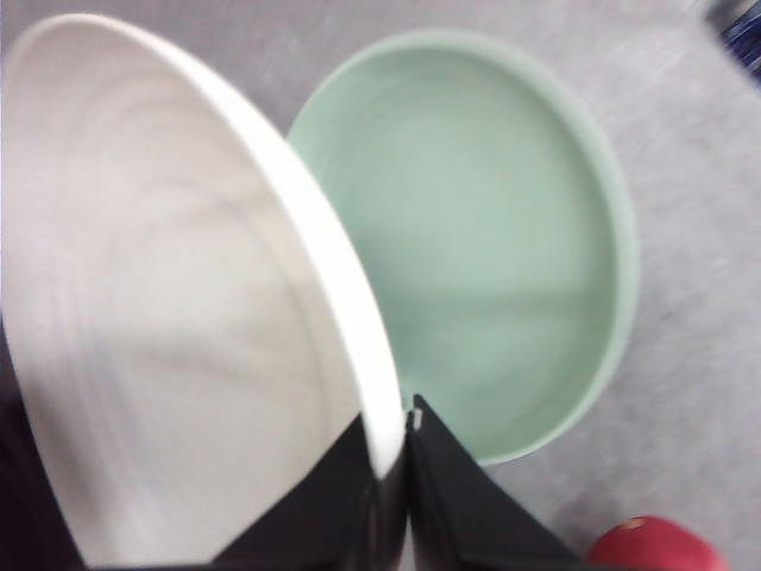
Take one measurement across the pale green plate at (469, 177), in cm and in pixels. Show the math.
Physical span ≈ 18.2 cm
Opposite edges: (401, 35), (574, 419)
Span in the image = √((574 - 401)² + (419 - 35)²) = 421 px
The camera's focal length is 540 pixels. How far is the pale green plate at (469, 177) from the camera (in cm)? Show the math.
Distance = focal length · physical span / span in the image = 540 · 18.2 / 421 = 23.3 cm
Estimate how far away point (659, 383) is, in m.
0.43
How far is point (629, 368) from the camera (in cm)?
42.5
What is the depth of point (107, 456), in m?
0.21
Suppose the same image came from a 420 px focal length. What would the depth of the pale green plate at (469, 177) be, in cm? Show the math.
Distance = focal length · physical span / span in the image = 420 · 18.2 / 421 = 18.2 cm
